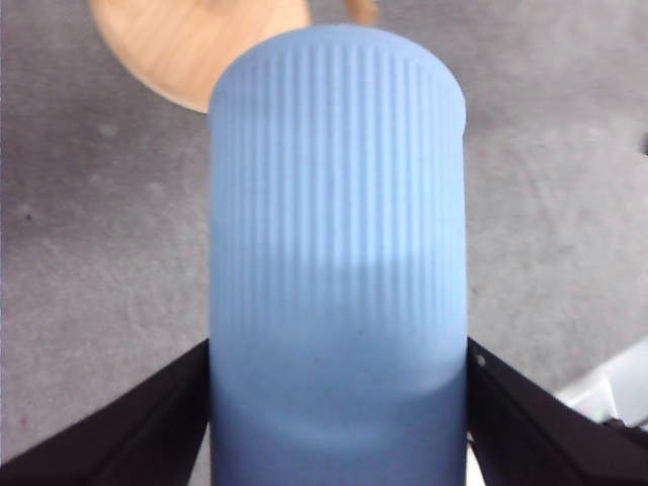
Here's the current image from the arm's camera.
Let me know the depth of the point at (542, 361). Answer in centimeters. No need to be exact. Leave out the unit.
46
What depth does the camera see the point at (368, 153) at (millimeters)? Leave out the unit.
93
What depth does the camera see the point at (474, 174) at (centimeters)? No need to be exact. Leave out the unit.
44
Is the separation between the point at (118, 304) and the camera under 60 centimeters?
yes
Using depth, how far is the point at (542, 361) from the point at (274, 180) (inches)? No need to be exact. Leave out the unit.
17
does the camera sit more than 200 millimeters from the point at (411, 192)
no
